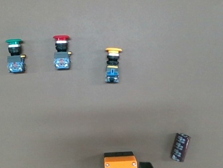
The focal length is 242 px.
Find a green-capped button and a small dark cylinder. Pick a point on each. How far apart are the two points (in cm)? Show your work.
Green-capped button: pixel (15, 53), depth ≈ 56.9 cm
Small dark cylinder: pixel (180, 145), depth ≈ 56.3 cm
Offset across the image ≈ 44.4 cm
Depth offset = 56.9 - 56.3 = 0.6 cm
Total distance = √(offset across the image² + depth offset²) = √(44.4² + 0.6²) = 44.4 cm
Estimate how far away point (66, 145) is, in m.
0.599
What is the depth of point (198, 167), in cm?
58.6
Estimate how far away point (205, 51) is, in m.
0.570
